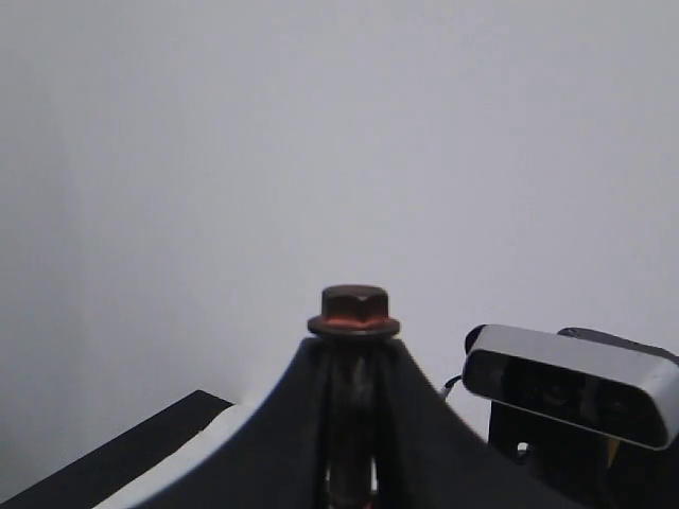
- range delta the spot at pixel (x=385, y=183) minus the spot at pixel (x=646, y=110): 112 mm.
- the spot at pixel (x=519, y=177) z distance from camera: 603 mm.
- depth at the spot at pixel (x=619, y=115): 557 mm.
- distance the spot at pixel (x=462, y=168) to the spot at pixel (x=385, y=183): 96 mm.
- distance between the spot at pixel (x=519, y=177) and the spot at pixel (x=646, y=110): 140 mm.
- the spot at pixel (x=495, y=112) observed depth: 598 mm.
